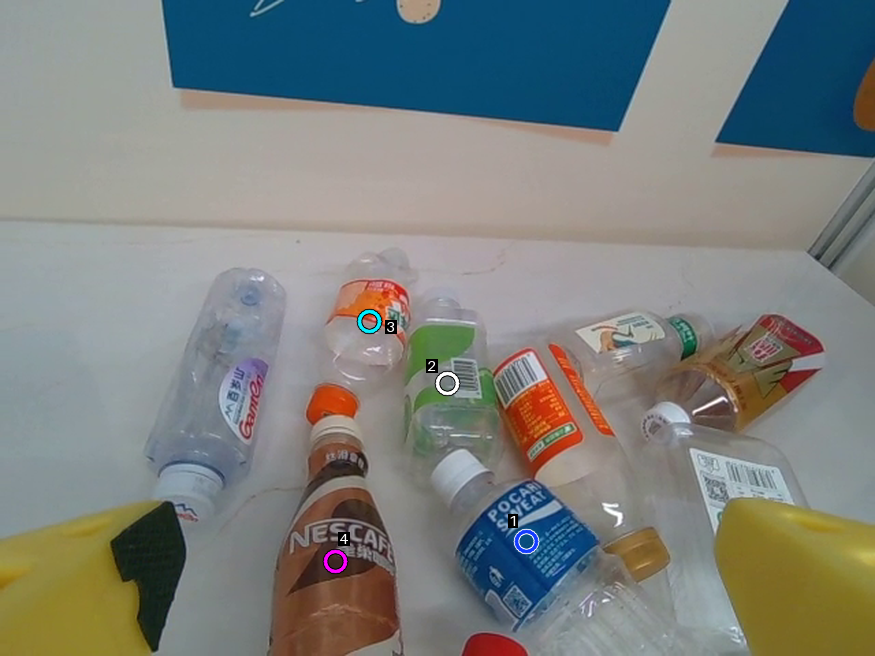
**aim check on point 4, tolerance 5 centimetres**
No

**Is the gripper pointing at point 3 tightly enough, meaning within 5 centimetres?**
No

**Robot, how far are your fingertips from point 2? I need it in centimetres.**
~23.7 centimetres

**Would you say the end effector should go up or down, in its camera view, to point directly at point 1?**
Down

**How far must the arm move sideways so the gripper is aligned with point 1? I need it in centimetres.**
3.9 centimetres to the right

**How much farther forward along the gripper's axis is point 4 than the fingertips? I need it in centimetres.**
~9.6 centimetres

